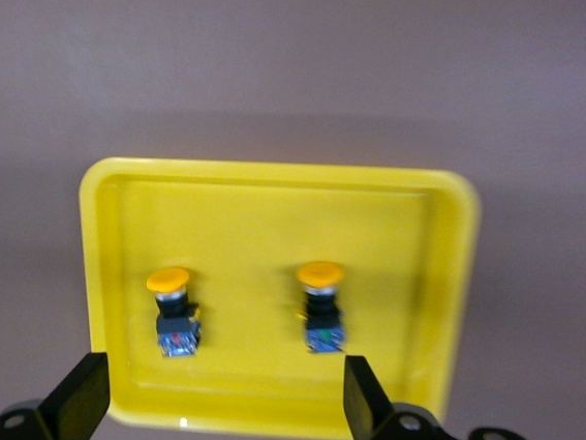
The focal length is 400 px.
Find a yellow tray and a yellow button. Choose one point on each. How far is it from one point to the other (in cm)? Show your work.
Yellow tray: pixel (240, 223), depth ≈ 36.5 cm
Yellow button: pixel (318, 274), depth ≈ 35.1 cm
Difference in the image plane ≈ 8.3 cm
Depth difference = 36.5 − 35.1 = 1.4 cm
Total distance = √(difference in the image plane² + depth difference²) = √(8.3² + 1.4²) = 8.4 cm
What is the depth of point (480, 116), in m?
0.33
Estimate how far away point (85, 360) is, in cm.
13.9
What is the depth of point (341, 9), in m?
0.32
